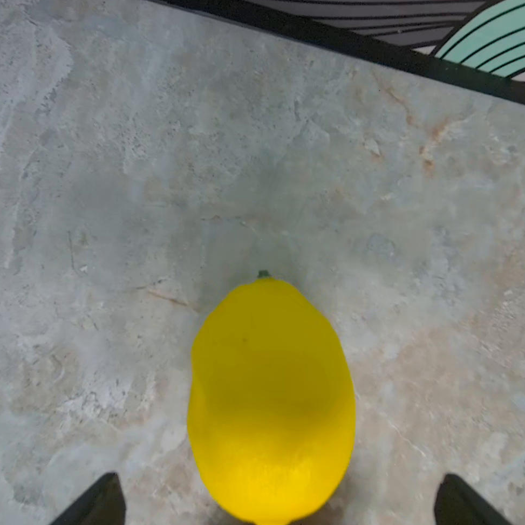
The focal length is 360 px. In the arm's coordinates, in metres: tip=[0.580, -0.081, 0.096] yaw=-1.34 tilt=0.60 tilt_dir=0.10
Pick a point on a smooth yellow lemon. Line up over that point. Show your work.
Smooth yellow lemon: at (270, 422)
Where the gripper would land: (273, 455)
Gap right in the picture ≈ -0.001 m
Gap up in the picture ≈ 0.010 m
Picture right, in the arm's axes = (cos(yaw), sin(yaw)) = (cos(-1.34), sin(-1.34)) = (0.229, -0.973)
Picture up, in the arm's axes = (-sin(yaw), cos(yaw)) = (0.973, 0.229)
Move = gap right × picture right + gap up × picture up = -0.001 × (0.229, -0.973) + 0.010 × (0.973, 0.229) = (0.010, 0.003) m
Goal = tip + move = (0.580, -0.081) + (0.010, 0.003) = (0.590, -0.078) m
Length of the move = √(0.010² + 0.003²) = 0.010 m
Lined up before moving (within 0.02 m)? 0.010 < 0.02, so yes
